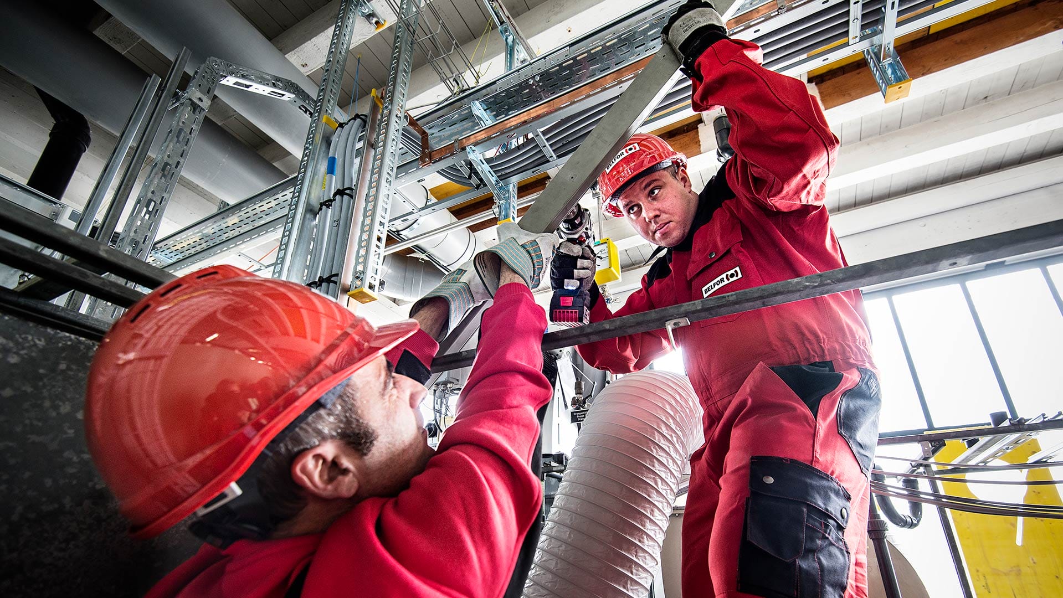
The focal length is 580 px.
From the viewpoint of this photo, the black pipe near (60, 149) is 231.6 centimeters away.
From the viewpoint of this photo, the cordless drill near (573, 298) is 112.4 centimeters away.
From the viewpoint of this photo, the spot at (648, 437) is 102.4 centimeters away.
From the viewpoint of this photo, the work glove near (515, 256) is 94.7 centimeters away.
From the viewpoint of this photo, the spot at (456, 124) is 183.6 centimeters away.
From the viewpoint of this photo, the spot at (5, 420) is 65.8 centimeters away.
